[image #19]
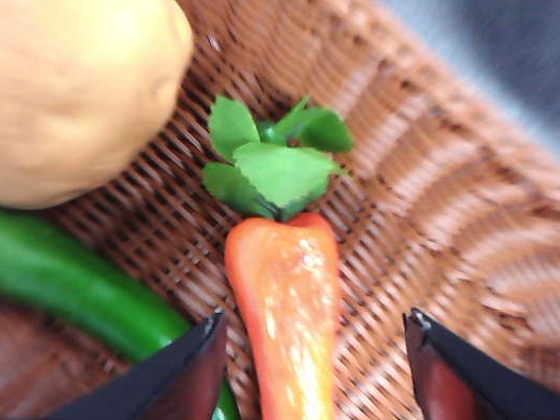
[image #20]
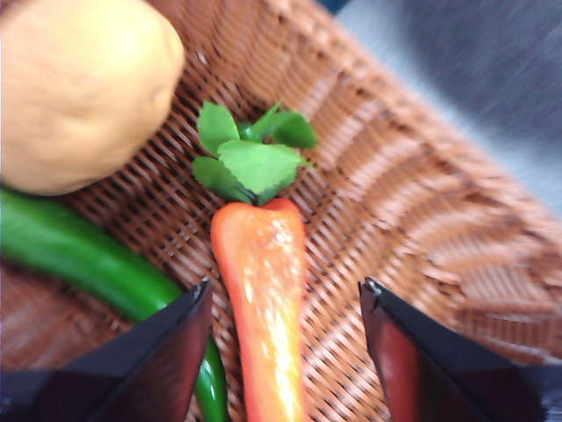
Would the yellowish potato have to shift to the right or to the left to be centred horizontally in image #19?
right

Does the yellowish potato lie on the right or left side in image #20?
left

